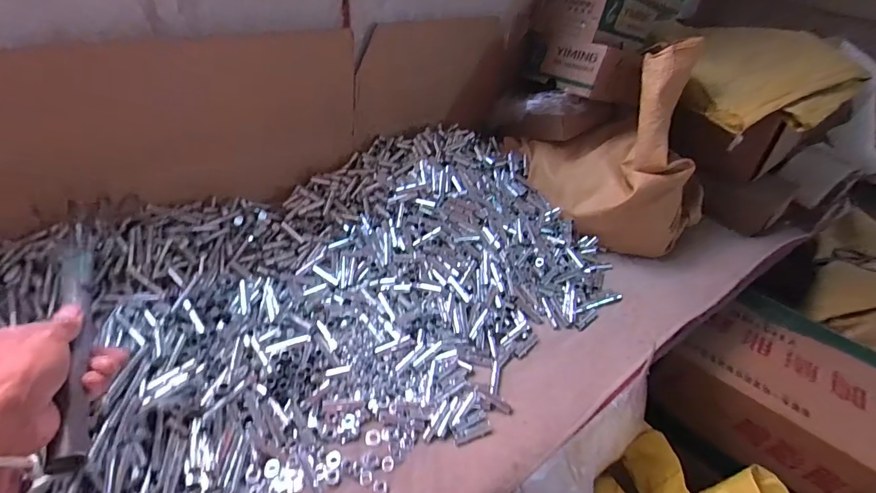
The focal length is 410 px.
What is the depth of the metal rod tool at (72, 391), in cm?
32.8
